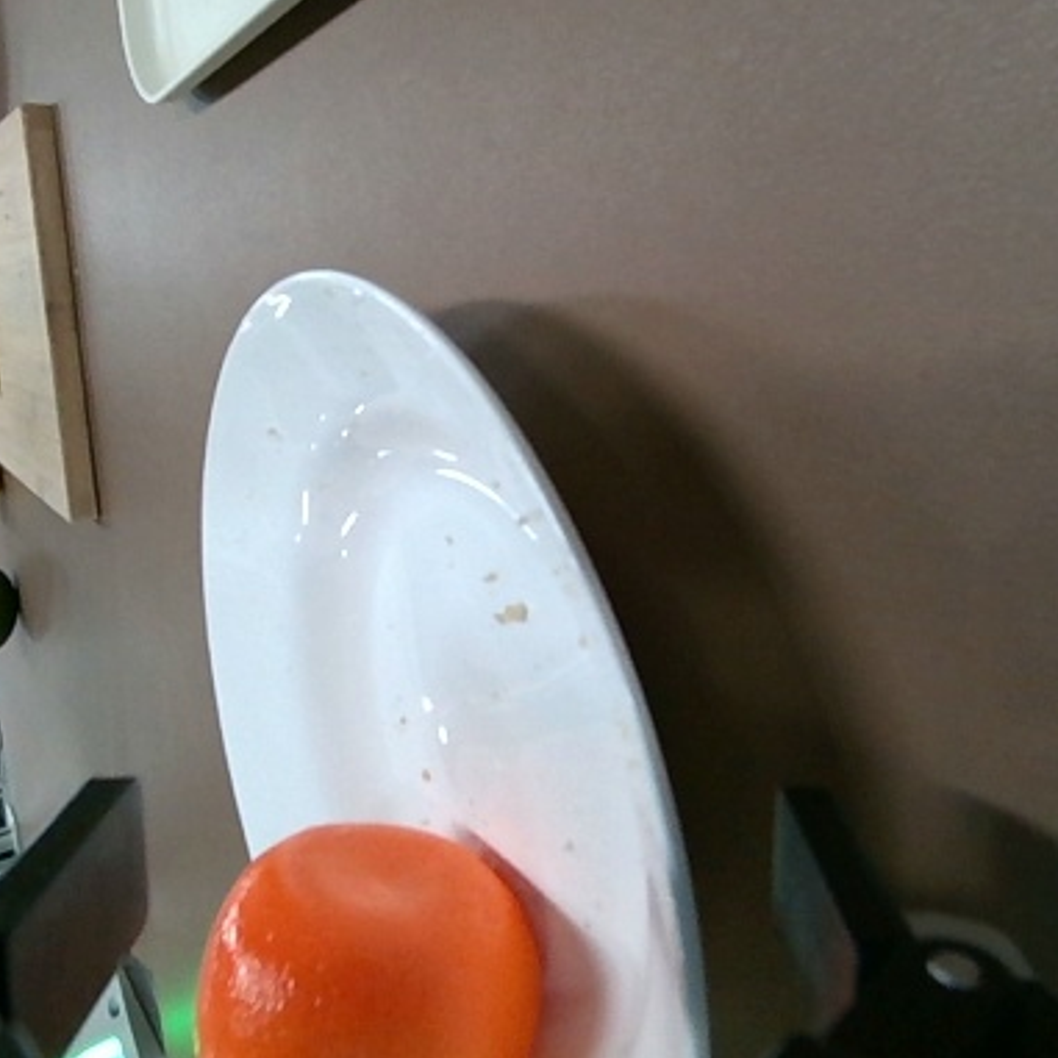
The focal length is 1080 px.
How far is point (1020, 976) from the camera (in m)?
0.105
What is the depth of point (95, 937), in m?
0.133
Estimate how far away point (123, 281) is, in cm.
51.1
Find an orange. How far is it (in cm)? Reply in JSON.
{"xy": [370, 953], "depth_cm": 21.9}
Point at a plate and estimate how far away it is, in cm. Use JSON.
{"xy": [417, 651], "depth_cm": 27.9}
